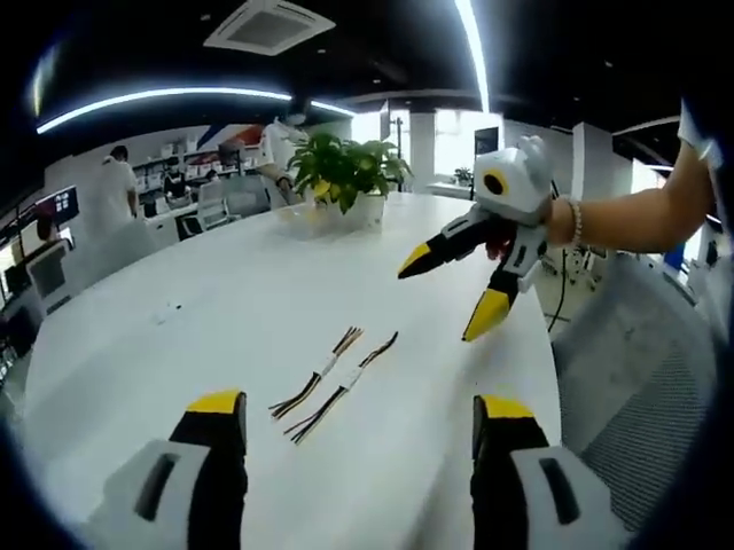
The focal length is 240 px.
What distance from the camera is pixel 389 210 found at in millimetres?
1112

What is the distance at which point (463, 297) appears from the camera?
0.389 metres

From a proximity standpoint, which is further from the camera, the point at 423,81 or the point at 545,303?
the point at 423,81

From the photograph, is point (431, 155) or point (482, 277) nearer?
point (482, 277)

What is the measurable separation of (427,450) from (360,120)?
6114mm

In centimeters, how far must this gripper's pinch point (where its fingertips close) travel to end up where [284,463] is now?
12.0

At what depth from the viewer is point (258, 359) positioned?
263 millimetres

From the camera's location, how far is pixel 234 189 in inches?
93.63

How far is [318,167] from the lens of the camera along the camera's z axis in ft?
2.155

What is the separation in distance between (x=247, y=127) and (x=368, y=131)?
9.641ft

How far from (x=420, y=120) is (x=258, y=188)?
148.98 inches

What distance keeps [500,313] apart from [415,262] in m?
0.104

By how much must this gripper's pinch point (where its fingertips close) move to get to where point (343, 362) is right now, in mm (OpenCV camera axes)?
(-21, 39, 140)

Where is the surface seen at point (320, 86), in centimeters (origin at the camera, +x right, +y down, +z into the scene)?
(-96.8, -434.4, 393.7)

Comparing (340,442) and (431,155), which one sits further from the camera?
(431,155)

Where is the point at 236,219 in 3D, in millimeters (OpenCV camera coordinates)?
(-1480, -749, 2457)

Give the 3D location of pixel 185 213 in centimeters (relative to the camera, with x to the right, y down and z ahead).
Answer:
(-226.0, -88.7, 233.9)

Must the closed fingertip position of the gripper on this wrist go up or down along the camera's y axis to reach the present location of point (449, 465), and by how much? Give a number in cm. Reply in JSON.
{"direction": "down", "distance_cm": 9.8}

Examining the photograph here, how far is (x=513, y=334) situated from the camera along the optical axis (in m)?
0.294

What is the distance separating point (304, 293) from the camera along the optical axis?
40.6 cm

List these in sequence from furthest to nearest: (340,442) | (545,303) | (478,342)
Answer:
(545,303) → (478,342) → (340,442)

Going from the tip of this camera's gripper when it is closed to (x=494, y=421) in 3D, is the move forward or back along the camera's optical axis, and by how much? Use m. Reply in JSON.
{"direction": "back", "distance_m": 0.050}

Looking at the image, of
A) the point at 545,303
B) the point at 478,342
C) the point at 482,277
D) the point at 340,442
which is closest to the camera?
the point at 340,442

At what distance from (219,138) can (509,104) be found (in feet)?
21.263

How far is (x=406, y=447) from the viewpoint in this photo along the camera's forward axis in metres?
0.169

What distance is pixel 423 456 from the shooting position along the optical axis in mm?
159

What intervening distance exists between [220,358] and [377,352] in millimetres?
200
